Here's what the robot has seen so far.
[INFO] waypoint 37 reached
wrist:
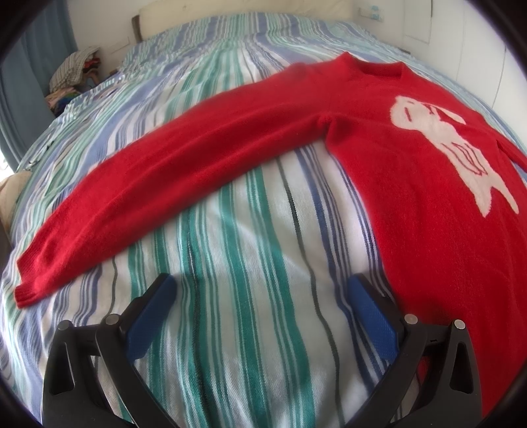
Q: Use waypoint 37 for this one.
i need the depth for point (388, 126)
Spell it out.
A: fourteen centimetres
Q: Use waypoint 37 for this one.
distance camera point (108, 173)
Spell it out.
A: thirteen centimetres
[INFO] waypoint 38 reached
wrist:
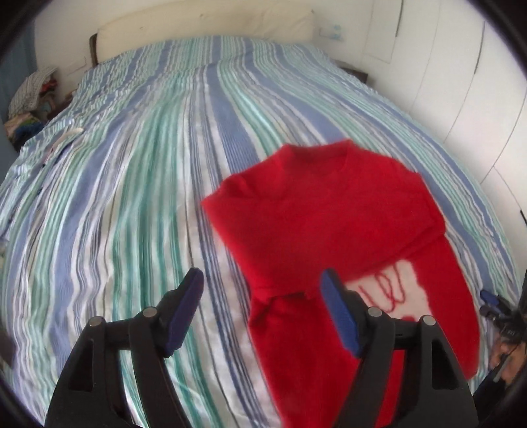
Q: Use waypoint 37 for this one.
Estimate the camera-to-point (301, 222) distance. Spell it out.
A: ten centimetres
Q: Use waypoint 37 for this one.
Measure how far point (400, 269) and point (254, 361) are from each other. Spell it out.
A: eight centimetres
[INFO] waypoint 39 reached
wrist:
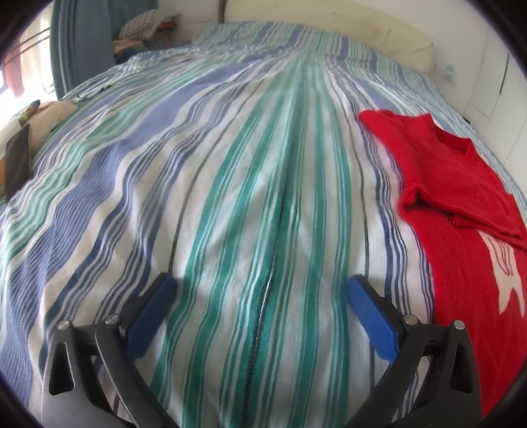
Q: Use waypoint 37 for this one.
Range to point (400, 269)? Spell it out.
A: eight centimetres
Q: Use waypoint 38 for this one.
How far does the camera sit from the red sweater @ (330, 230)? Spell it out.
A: twenty-four centimetres
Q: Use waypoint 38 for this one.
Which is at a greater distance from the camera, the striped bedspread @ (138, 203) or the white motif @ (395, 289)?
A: the striped bedspread
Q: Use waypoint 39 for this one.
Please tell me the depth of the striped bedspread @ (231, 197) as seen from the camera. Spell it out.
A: twelve centimetres
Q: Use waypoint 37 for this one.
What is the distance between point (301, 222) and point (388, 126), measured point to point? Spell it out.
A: thirteen centimetres
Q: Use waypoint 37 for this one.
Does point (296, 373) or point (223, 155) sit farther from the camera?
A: point (223, 155)
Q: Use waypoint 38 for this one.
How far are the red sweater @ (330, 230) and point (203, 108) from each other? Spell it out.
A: forty-two centimetres
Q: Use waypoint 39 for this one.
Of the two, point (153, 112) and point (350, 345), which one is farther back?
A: point (153, 112)
